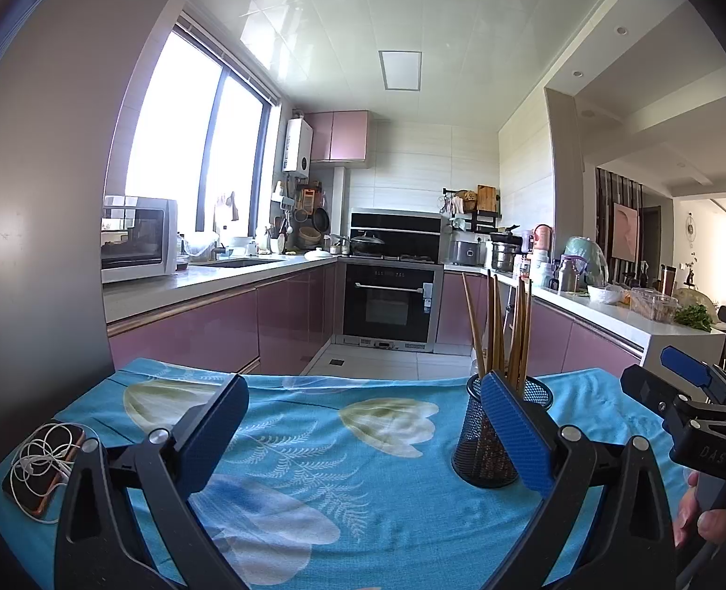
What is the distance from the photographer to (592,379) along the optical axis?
16.94 inches

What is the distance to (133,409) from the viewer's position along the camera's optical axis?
0.874ft

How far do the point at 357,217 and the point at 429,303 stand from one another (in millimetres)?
1150

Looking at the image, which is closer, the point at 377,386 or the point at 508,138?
the point at 377,386

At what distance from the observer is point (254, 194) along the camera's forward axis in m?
2.307

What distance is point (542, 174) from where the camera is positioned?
1678 mm

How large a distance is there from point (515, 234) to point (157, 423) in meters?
2.309

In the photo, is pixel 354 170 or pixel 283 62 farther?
pixel 354 170

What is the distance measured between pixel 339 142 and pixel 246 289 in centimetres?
217.7

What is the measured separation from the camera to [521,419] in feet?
0.258

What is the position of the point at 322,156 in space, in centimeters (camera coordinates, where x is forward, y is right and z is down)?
(266.9, -41.4, -140.2)

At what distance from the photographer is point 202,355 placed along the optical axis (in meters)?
0.790

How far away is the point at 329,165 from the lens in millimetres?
2857

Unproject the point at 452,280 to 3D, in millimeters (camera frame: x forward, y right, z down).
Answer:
(2394, 767, -122)

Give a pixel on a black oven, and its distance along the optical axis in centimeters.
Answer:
(389,304), 252.7 centimeters

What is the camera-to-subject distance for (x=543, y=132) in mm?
1552

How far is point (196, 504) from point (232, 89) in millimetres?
2415

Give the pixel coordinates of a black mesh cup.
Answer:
(482, 439)

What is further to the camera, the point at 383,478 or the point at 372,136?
the point at 372,136

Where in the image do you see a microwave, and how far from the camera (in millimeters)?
[138, 238], 659 millimeters

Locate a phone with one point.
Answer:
[45, 467]

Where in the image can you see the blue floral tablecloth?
[361,481]
